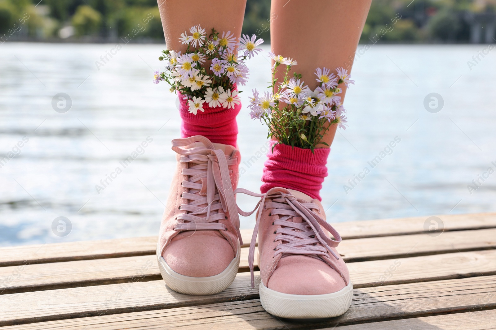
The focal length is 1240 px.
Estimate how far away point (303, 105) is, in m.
1.455
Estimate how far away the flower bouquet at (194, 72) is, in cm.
146.8
